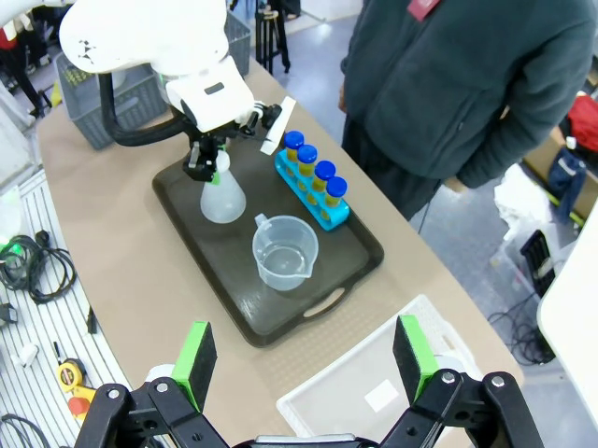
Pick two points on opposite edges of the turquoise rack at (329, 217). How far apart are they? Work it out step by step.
Real size ≈ 17.4 cm
Opposite edges: (282, 150), (340, 223)
Size in the image = √((340 - 282)² + (223 - 150)²) = 93 px
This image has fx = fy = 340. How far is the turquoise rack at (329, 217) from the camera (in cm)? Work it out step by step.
Depth = focal length × real size / size in the image = 340 × 17.4 / 93 = 63.6 cm
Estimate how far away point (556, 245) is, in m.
1.399
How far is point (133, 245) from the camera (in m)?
0.594
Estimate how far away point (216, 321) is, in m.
0.554
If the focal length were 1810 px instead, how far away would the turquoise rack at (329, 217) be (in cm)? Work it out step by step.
Depth = focal length × real size / size in the image = 1810 × 17.4 / 93 = 338.6 cm
